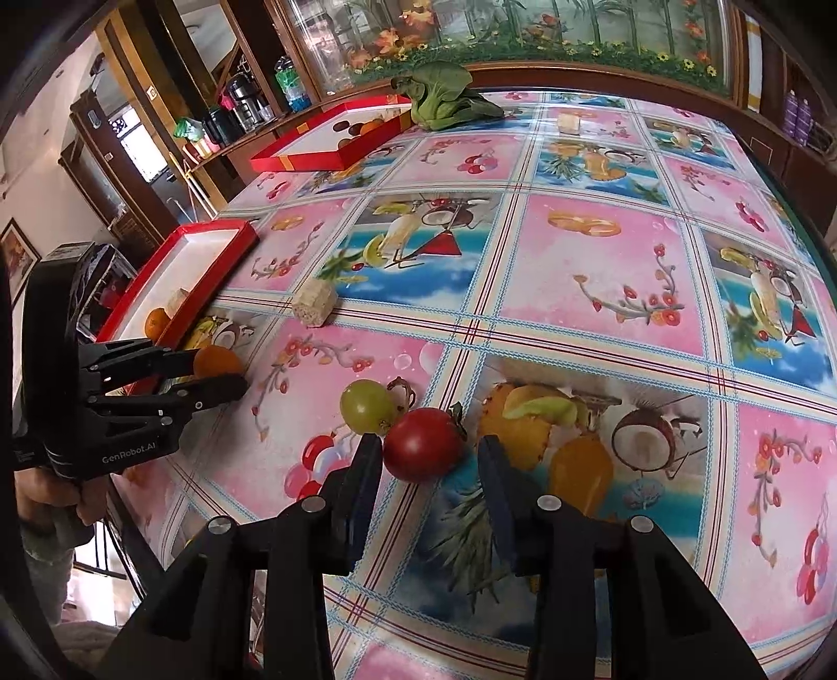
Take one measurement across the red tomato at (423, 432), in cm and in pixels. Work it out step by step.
True span ≈ 2.8 cm
Endpoints: (420, 407), (429, 480)
Span in the image = sqrt((429 - 420)^2 + (480 - 407)^2) = 74 px
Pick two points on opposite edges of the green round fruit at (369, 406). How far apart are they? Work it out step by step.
True span ≈ 2.5 cm
Endpoints: (350, 428), (386, 388)
Span in the image = sqrt((386 - 350)^2 + (428 - 388)^2) = 54 px
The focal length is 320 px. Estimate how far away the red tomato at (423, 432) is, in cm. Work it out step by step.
Distance from the camera = focal length * true span / span in the image = 320 * 2.8 / 74 = 12.1 cm
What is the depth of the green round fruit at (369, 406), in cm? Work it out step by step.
Distance from the camera = focal length * true span / span in the image = 320 * 2.5 / 54 = 14.8 cm
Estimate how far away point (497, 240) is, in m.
0.204
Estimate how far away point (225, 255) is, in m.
0.261
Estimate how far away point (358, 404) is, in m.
0.139
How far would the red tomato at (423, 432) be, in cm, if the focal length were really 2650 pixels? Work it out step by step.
Distance from the camera = focal length * true span / span in the image = 2650 * 2.8 / 74 = 100.3 cm
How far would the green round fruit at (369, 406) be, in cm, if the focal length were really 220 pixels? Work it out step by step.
Distance from the camera = focal length * true span / span in the image = 220 * 2.5 / 54 = 10.2 cm
